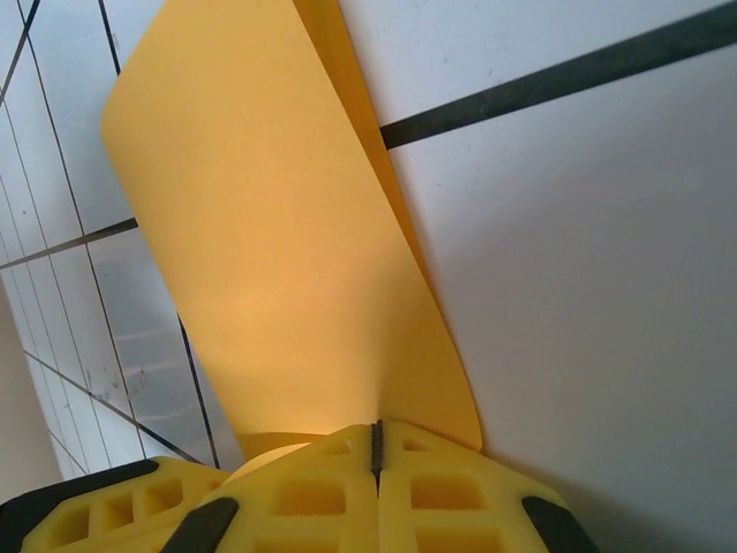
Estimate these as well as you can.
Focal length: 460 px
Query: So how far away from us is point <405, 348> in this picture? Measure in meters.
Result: Point <405, 348> appears at a camera distance of 0.083 meters.
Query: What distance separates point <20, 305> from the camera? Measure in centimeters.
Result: The camera is separated from point <20, 305> by 46.4 centimeters.
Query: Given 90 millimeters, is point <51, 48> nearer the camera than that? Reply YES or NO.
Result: NO.
